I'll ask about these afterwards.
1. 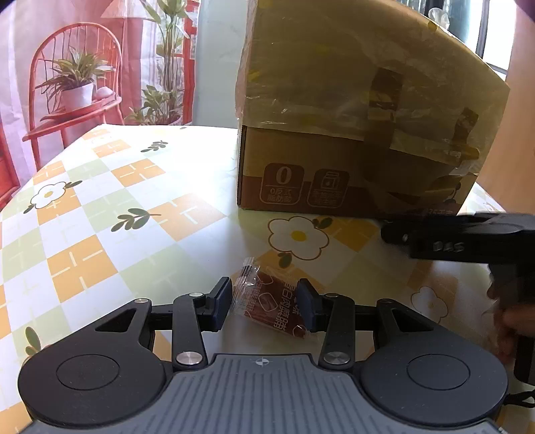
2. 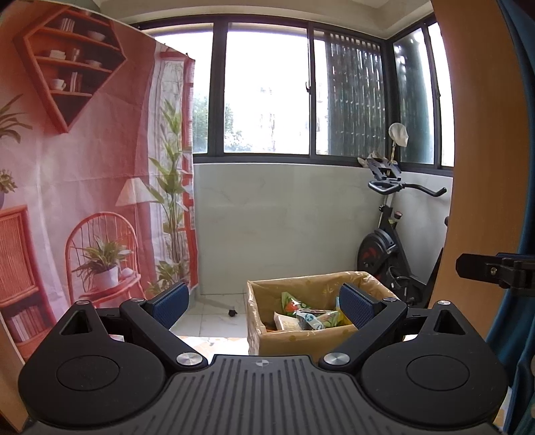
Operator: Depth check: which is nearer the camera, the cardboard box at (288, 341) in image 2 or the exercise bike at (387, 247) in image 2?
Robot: cardboard box
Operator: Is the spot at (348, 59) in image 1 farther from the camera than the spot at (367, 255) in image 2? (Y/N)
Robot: N
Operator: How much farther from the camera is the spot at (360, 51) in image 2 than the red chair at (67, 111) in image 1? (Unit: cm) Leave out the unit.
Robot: 115.1
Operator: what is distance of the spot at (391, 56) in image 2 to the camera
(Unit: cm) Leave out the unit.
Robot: 167.9
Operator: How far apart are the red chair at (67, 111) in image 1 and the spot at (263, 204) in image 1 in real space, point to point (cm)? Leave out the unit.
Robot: 85.5
